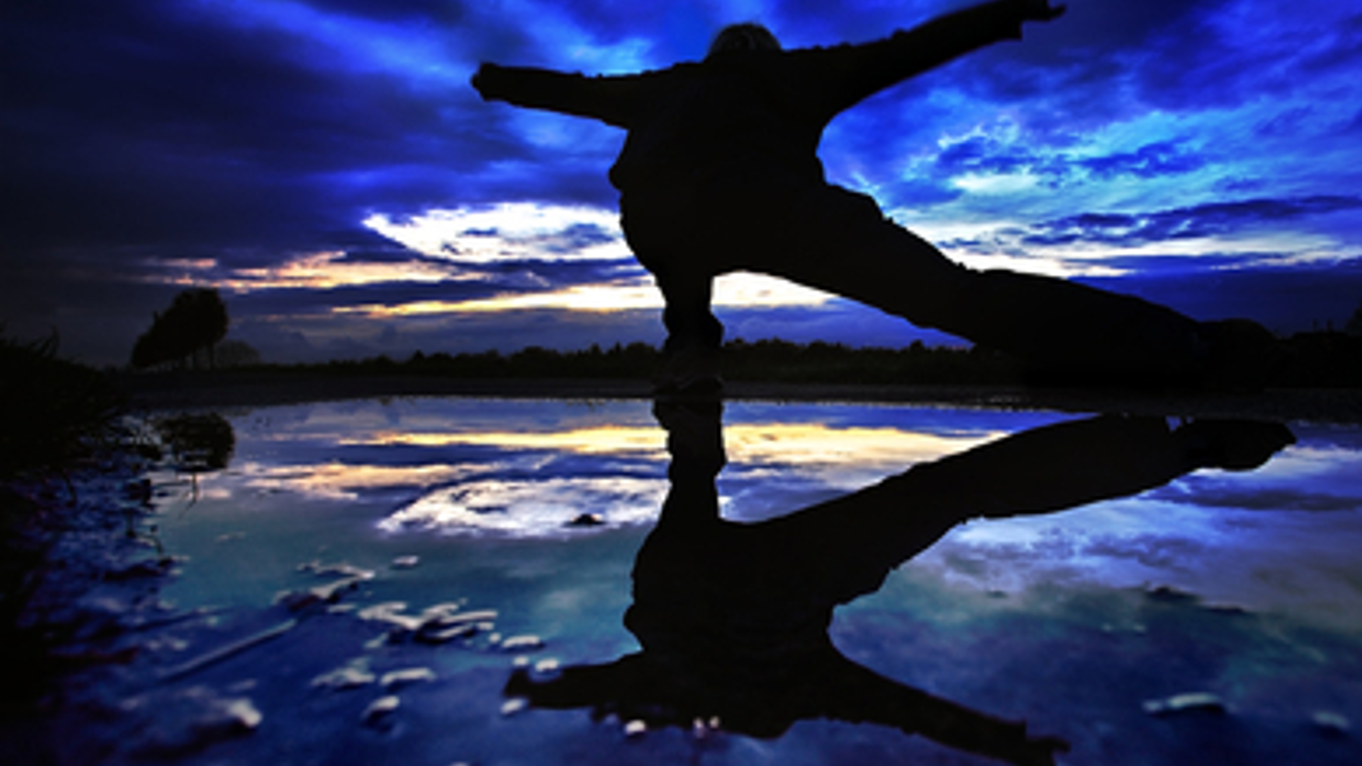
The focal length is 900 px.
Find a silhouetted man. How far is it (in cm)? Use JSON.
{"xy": [831, 236], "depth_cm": 196.7}
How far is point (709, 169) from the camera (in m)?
1.95
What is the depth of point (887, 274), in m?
2.01
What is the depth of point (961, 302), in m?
2.01
